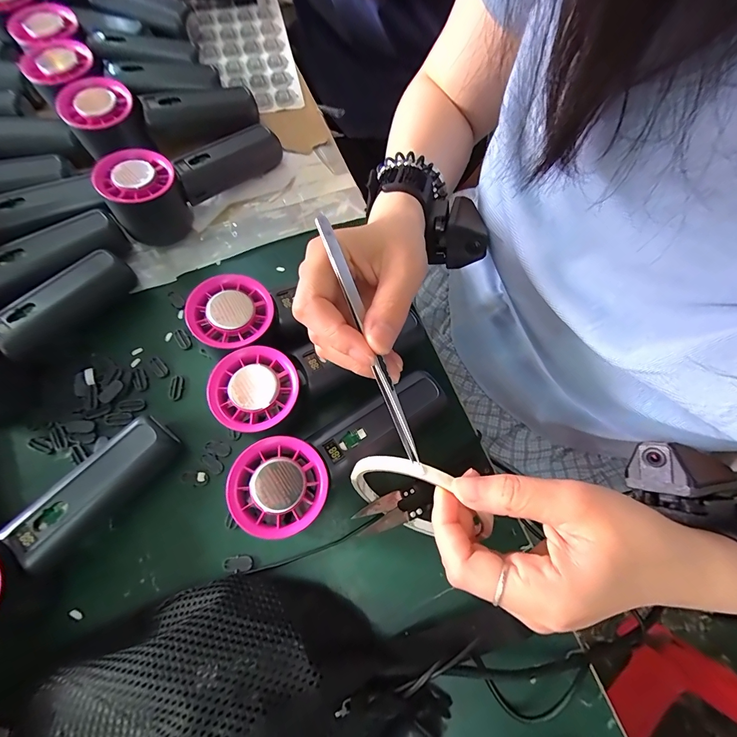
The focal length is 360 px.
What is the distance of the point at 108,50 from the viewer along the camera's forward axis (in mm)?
341

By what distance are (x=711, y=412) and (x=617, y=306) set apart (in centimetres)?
6.1

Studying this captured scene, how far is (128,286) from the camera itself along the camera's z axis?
30.1 centimetres

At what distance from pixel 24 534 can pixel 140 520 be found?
0.06 metres

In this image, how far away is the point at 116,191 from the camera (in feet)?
0.91

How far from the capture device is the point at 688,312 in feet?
0.52

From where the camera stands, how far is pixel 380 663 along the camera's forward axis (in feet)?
0.69

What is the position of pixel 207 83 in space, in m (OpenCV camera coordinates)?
(-0.156, -0.277, 0.350)

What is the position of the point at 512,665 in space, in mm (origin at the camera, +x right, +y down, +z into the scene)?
(89, 184, 223)

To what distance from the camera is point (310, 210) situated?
344 mm

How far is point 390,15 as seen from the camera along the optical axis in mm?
493

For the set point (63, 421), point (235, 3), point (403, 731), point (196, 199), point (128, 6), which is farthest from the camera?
point (235, 3)

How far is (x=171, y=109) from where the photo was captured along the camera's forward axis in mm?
329

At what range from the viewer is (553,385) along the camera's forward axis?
315 millimetres

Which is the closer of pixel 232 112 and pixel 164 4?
pixel 232 112

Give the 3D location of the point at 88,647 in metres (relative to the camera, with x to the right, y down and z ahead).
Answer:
(-0.177, 0.176, 0.228)

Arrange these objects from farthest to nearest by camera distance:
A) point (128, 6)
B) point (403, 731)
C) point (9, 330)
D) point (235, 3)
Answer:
point (235, 3), point (128, 6), point (9, 330), point (403, 731)

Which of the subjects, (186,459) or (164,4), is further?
(164,4)

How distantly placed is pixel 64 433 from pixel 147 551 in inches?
4.26

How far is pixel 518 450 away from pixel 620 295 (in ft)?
0.68

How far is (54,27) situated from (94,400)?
1.183 ft

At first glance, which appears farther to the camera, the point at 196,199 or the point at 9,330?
the point at 196,199

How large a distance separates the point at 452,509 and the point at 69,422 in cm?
28.2
